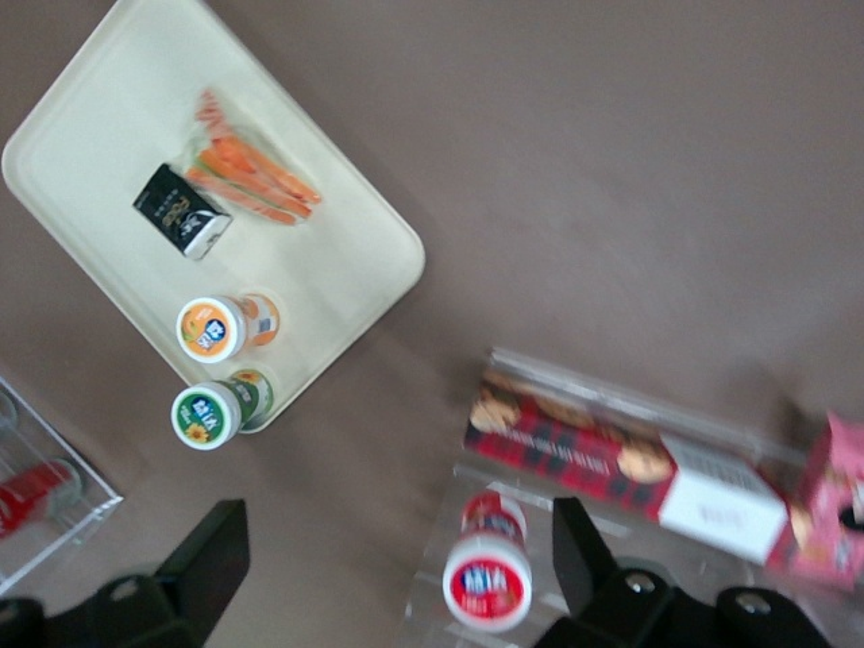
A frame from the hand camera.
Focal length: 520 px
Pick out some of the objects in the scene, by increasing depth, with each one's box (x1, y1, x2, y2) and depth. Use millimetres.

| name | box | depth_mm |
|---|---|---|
| orange white small bottle | [443, 491, 532, 633] | 317 |
| red cookie box | [464, 370, 788, 563] | 349 |
| pink package | [788, 413, 864, 590] | 385 |
| orange white small bottle | [176, 293, 279, 363] | 421 |
| green white small bottle | [171, 369, 273, 451] | 430 |
| clear plastic bin | [396, 350, 864, 648] | 462 |
| bag of carrots | [185, 89, 321, 224] | 465 |
| white tray | [3, 0, 424, 429] | 499 |
| red bottle | [0, 459, 81, 539] | 508 |
| clear plastic bin | [0, 377, 123, 595] | 549 |

